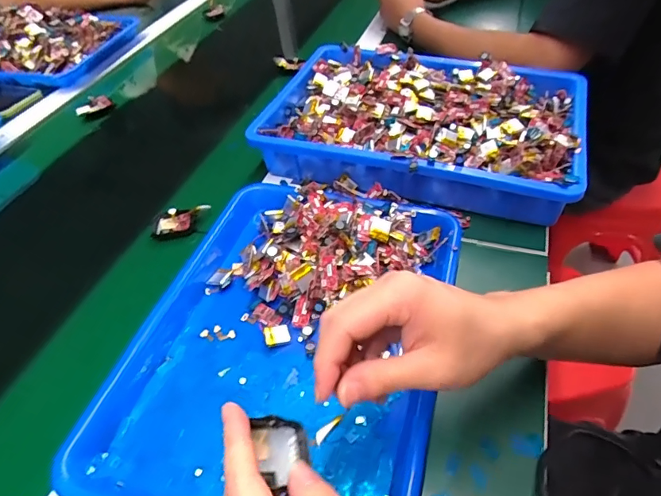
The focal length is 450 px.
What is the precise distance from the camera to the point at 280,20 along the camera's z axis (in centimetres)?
132.6

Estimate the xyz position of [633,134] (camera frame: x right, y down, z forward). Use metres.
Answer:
(0.526, -0.197, 0.735)

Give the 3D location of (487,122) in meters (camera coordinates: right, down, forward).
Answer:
(0.184, -0.147, 0.511)

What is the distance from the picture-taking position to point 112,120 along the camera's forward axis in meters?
1.753

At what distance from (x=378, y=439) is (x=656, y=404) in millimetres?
532

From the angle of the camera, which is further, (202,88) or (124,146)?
(124,146)

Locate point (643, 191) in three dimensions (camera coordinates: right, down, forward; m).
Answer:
(0.621, -0.113, 0.840)

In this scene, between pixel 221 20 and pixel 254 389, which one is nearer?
pixel 254 389

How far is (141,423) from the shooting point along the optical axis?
366mm

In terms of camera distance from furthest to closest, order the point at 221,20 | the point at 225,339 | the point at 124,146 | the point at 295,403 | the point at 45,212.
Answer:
the point at 124,146 → the point at 45,212 → the point at 221,20 → the point at 225,339 → the point at 295,403

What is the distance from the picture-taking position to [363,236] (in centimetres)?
42.9

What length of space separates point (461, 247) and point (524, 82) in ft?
0.824

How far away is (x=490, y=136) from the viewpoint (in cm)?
50.1

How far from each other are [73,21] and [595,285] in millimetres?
949

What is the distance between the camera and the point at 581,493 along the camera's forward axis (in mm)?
418

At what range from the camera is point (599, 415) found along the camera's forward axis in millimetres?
698

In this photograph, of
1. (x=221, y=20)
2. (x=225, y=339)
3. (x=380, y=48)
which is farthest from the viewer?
(x=221, y=20)

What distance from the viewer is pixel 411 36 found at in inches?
29.03

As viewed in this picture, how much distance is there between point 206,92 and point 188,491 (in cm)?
129.1

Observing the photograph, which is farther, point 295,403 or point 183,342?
point 183,342

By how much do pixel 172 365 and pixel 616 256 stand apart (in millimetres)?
1288

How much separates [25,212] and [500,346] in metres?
1.444

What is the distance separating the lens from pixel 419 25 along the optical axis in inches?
29.09
